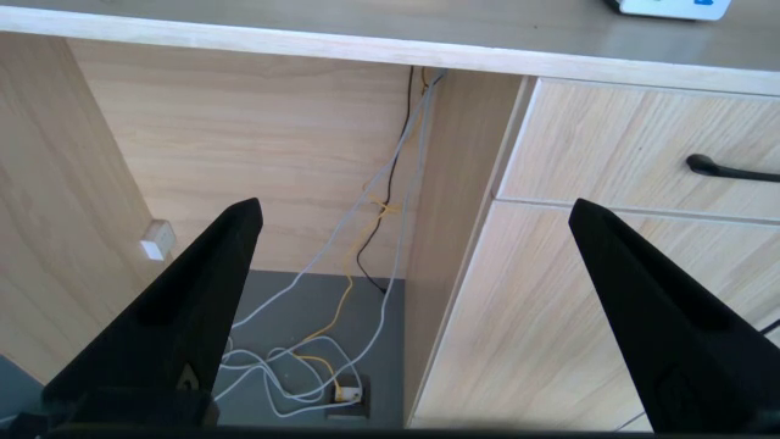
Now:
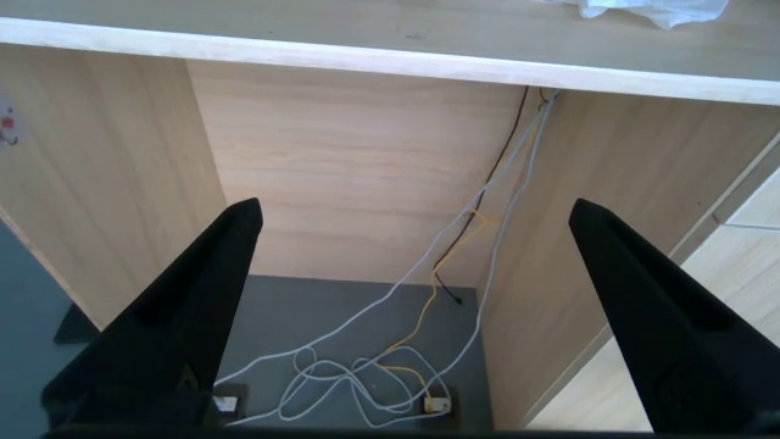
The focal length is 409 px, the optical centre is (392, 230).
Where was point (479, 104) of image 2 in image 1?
[367, 90]
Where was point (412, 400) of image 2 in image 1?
[321, 389]
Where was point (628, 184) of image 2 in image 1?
[460, 165]
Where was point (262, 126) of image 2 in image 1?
[158, 112]
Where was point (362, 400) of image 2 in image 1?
[272, 389]
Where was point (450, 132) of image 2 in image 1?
[344, 119]
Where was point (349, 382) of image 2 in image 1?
[261, 371]
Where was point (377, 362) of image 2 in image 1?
[292, 352]
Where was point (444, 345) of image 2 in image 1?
[363, 336]
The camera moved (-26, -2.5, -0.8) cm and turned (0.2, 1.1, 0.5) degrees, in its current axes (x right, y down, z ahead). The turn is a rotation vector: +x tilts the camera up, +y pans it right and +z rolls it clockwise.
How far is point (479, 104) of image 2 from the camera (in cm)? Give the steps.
Same point in image 1: (367, 90)
Lens distortion: small
With the camera's turn undone = (367, 90) rotated by (-0.2, -1.1, -0.5) degrees = (358, 92)
Shift in x = 358 - 479 = -121 px
Pixels from centre = 358 - 392 = -34 px
Depth = (focal length * move right - pixels from centre * move ahead) / shift = (409 * (-26) - (-34) * (-0.8)) / (-121) = (-10634 - 27.2) / (-121) = -10661.2 / (-121) = 88.1 cm
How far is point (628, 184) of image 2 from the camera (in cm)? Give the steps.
Same point in image 1: (460, 165)
Lens distortion: small
With the camera's turn undone = (460, 165) rotated by (-0.2, -1.1, -0.5) degrees = (451, 166)
Shift in x = 451 - 628 = -177 px
Pixels from centre = 451 - 392 = 59 px
Depth = (focal length * move right - pixels from centre * move ahead) / shift = (409 * (-26) - 59 * (-0.8)) / (-177) = (-10634 - (-47.2)) / (-177) = -10586.8 / (-177) = 59.8 cm
